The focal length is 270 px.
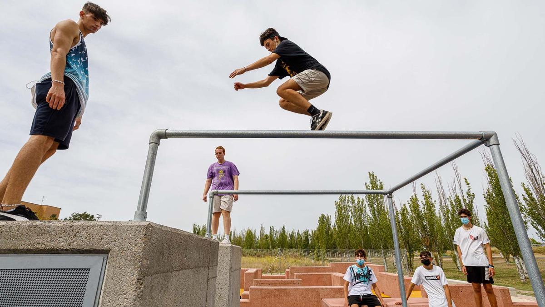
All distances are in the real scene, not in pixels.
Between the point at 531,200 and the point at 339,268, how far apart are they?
33.2 ft

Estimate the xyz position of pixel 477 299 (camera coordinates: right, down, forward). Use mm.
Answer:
(2659, 1884, 3492)

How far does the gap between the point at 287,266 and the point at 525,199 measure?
466 inches

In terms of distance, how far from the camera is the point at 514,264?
704 inches

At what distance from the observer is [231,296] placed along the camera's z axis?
3.36 m

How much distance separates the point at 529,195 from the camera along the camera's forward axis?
41.0 feet

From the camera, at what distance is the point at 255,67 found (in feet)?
7.28

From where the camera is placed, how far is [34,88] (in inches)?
61.3

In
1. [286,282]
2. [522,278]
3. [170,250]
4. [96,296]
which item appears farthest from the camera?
[522,278]

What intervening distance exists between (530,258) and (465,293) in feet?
16.4

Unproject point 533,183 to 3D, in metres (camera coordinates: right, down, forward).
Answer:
(12.74, 1.46, 13.15)

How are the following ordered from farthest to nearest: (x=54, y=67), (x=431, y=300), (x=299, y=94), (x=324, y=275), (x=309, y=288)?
(x=324, y=275) > (x=309, y=288) > (x=431, y=300) > (x=299, y=94) > (x=54, y=67)

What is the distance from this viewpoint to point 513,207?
4.64 ft

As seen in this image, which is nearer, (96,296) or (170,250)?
(96,296)

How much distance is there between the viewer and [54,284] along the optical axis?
958 millimetres

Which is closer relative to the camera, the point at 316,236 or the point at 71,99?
the point at 71,99

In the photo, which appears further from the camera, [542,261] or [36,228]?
[542,261]

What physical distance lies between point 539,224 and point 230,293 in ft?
47.7

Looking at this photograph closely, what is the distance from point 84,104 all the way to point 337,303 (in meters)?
4.78

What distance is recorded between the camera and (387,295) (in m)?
6.55

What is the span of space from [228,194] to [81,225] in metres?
2.76

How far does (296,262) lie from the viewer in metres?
16.8

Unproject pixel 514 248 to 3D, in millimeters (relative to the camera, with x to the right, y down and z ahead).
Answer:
(11287, 4409, 12570)
